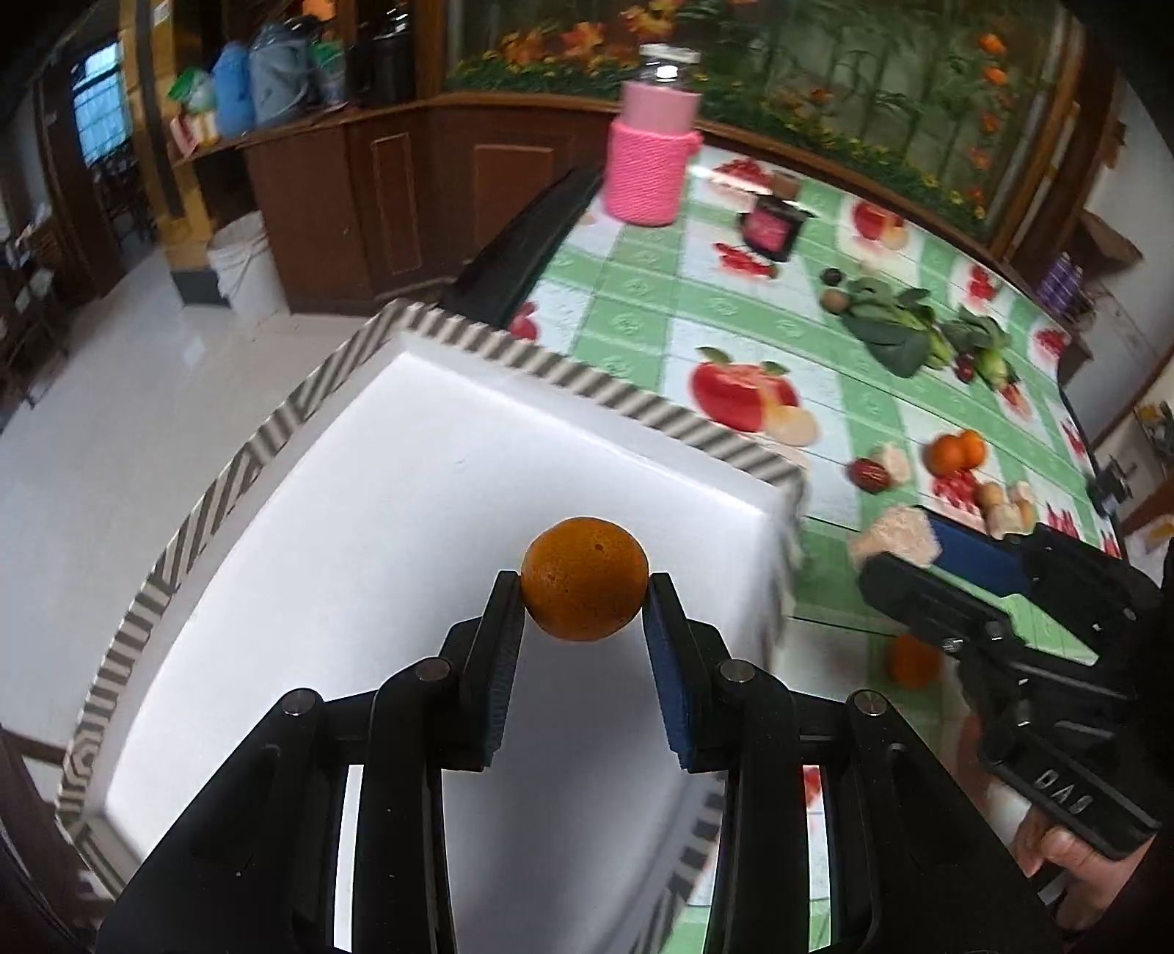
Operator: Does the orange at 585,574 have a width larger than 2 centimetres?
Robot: yep
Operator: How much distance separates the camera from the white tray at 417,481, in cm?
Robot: approx. 19.6 centimetres
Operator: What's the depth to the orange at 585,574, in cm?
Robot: approx. 10.5 centimetres
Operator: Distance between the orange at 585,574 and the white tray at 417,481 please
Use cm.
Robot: approx. 12.0 centimetres
